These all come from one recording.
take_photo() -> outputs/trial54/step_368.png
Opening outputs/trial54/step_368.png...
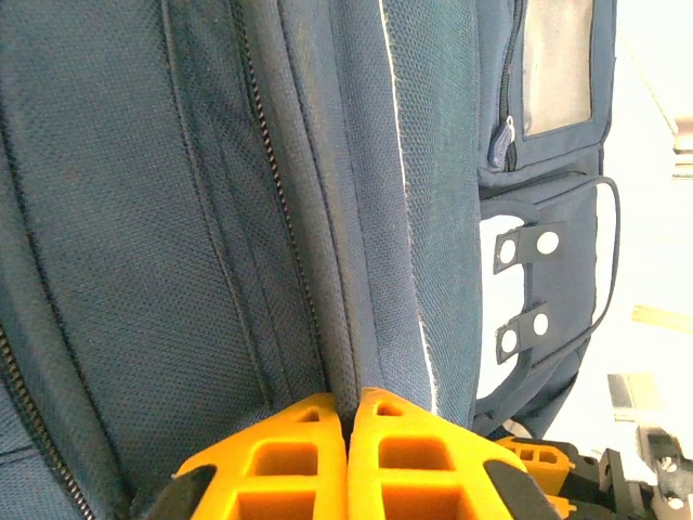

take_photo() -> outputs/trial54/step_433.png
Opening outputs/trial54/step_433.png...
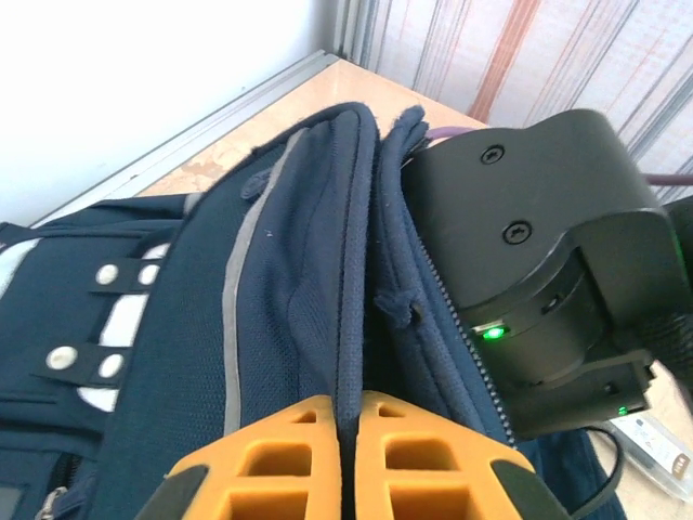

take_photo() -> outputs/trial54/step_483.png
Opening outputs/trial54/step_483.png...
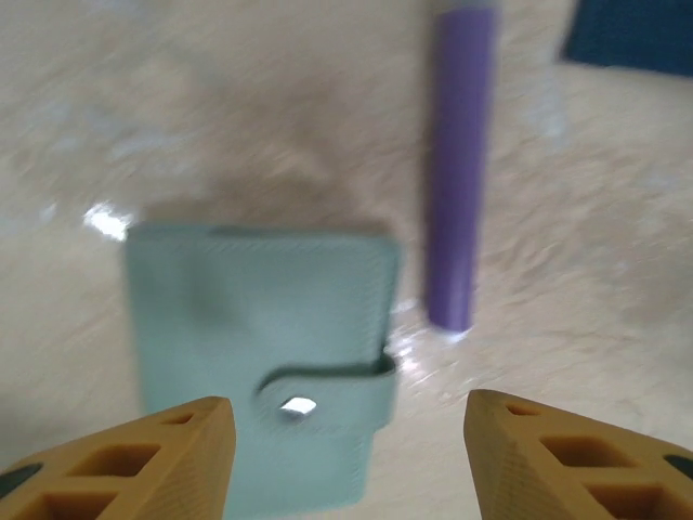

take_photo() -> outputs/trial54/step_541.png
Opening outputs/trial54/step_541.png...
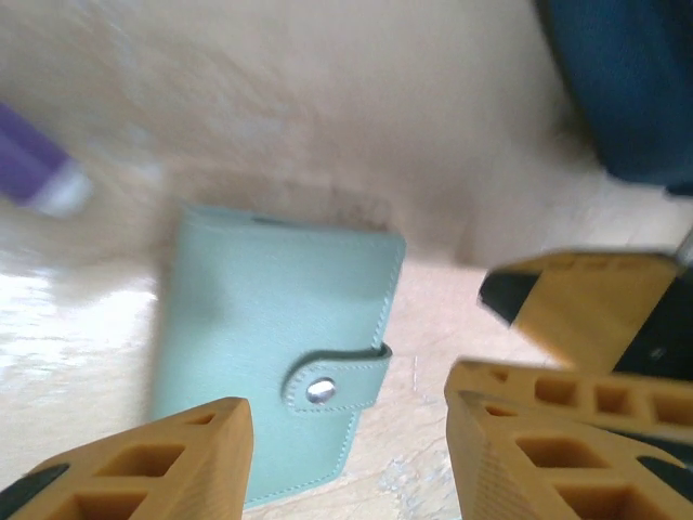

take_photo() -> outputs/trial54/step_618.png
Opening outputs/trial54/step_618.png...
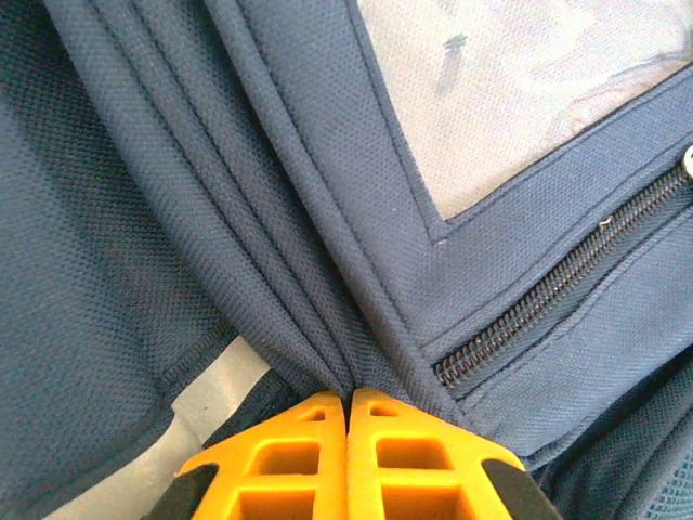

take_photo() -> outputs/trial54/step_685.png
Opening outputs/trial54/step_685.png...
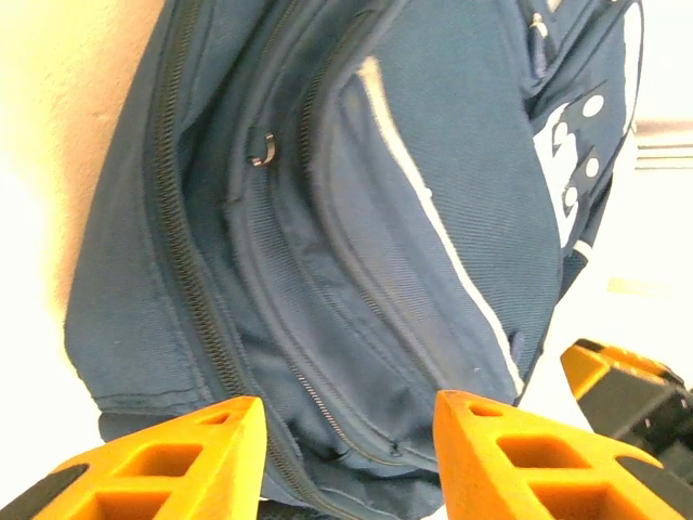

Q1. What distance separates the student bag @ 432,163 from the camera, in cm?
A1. 17.9 centimeters

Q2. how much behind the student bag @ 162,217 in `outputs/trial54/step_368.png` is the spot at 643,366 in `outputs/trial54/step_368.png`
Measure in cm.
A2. 54.5 centimeters

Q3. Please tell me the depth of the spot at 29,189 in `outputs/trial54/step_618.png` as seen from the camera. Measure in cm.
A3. 7.5 centimeters

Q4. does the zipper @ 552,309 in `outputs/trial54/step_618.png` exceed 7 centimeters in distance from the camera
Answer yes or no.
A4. yes

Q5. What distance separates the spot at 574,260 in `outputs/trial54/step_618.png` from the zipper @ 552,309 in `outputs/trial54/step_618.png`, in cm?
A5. 1.5 centimeters

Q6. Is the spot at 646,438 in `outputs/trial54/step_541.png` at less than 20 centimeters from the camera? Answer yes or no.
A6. yes

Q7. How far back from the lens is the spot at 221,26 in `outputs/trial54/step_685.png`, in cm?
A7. 13.6 centimeters

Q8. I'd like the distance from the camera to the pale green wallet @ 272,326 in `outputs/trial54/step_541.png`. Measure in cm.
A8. 12.6 centimeters

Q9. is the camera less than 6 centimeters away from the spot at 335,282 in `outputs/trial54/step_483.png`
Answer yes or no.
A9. no

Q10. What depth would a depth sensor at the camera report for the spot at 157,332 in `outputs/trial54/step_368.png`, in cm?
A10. 8.5 centimeters

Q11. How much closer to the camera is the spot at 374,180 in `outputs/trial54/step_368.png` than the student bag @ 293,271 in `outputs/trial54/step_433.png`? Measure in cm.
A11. 2.3 centimeters

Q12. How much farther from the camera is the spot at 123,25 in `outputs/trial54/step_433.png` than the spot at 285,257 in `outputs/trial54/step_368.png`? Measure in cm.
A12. 32.8 centimeters

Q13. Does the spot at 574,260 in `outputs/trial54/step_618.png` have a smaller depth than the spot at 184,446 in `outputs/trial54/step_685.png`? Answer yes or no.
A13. no

